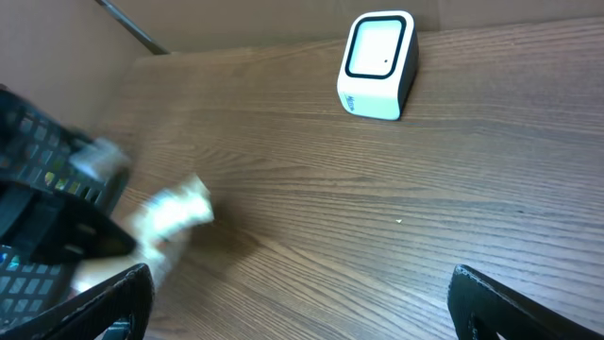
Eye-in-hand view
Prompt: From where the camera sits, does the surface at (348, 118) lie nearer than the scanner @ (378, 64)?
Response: Nope.

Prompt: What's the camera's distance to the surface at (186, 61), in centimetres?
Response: 79.1 cm.

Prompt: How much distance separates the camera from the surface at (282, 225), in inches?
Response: 17.6 in.

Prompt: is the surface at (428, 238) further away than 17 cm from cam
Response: Yep.

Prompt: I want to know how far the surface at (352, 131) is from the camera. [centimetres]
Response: 46.1 cm.

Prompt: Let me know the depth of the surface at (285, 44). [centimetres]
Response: 62.7 cm.

